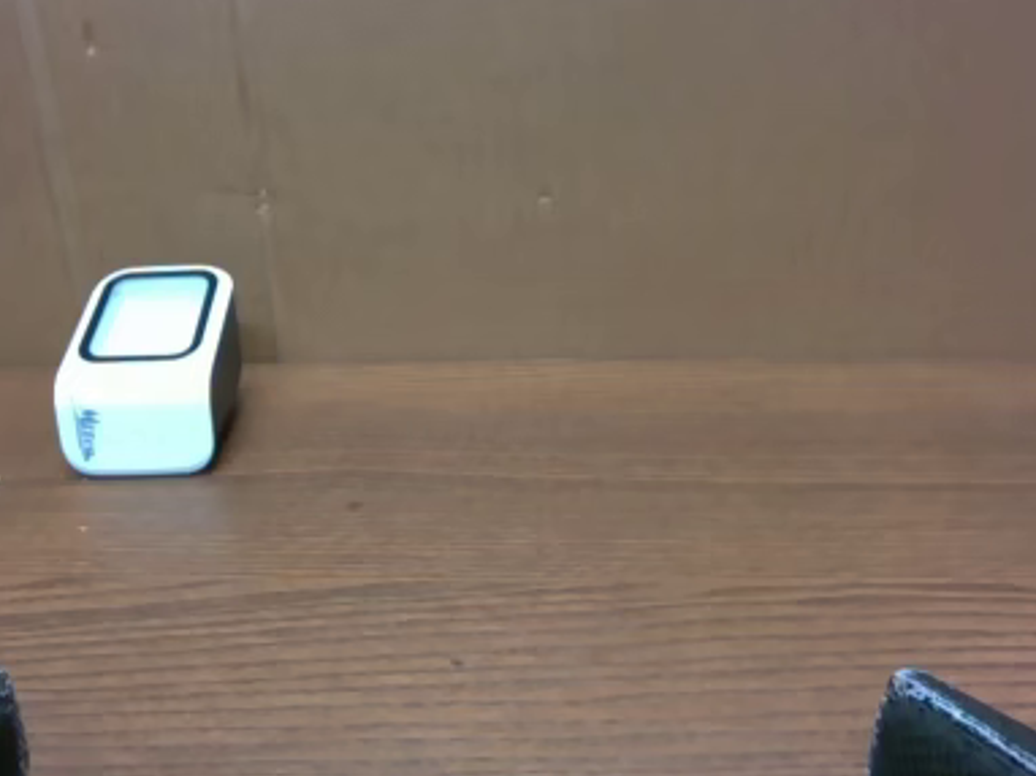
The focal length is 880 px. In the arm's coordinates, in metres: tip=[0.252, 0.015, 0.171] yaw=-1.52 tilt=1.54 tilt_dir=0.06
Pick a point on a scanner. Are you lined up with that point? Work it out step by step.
Scanner: pixel (150, 375)
Where the gripper would land if lowered straight down: below the image
Gap right in the image ≈ -0.174 m
Gap up in the image ≈ 0.375 m
Image right, in the arm's axes = (cos(yaw), sin(yaw)) = (cos(-1.52), sin(-1.52)) = (0.051, -0.999)
Image up, in the arm's axes = (-sin(yaw), cos(yaw)) = (0.999, 0.051)
Move = gap right × image right + gap up × image up = -0.174 × (0.051, -0.999) + 0.375 × (0.999, 0.051) = (0.366, 0.193) m
Goal = tip + move = (0.252, 0.015) + (0.366, 0.193) = (0.618, 0.208) m
Length of the move = √(0.366² + 0.193²) = 0.414 m
Lined up (within 0.02 m)? 0.414 ≥ 0.02, so no
